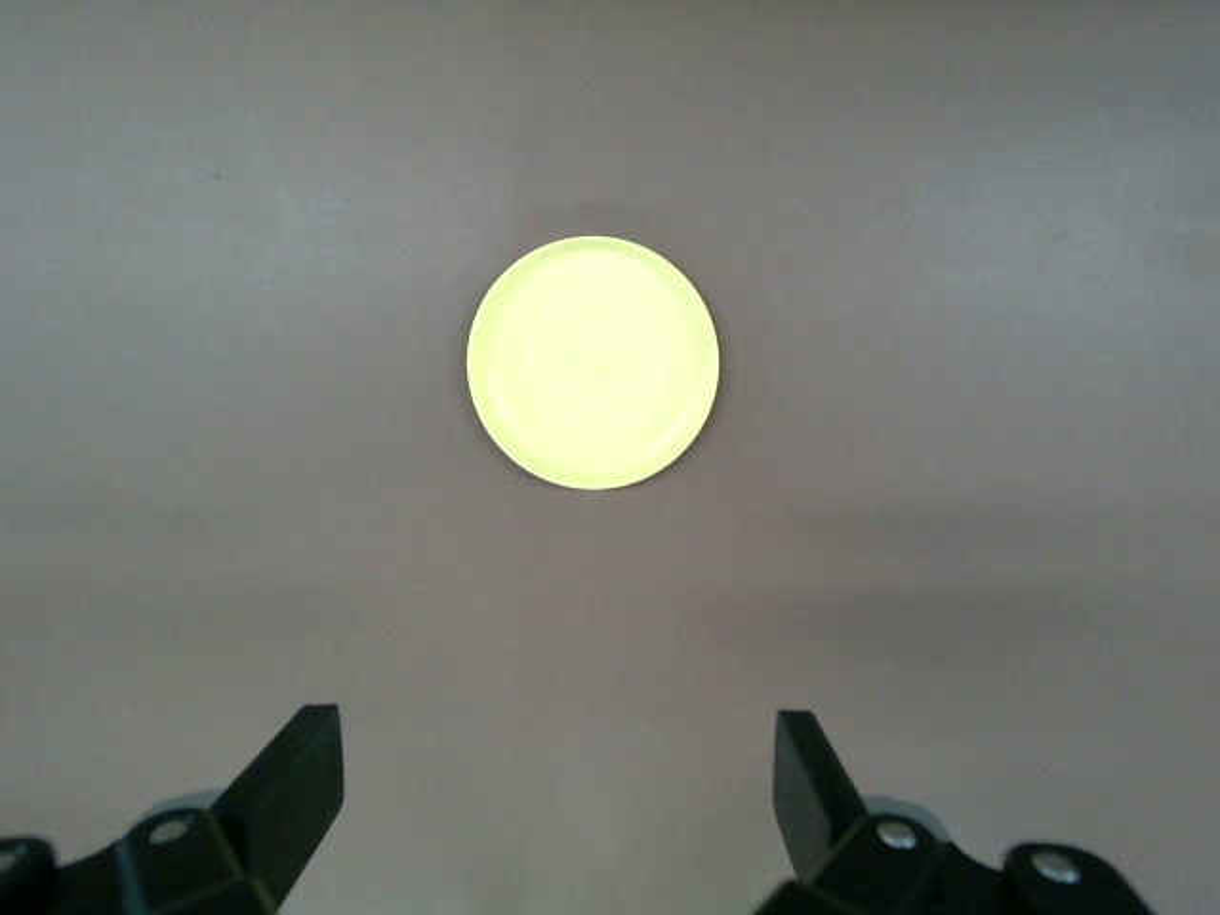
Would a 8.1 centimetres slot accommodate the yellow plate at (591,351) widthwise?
nope
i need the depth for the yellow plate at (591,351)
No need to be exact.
roughly 55 centimetres
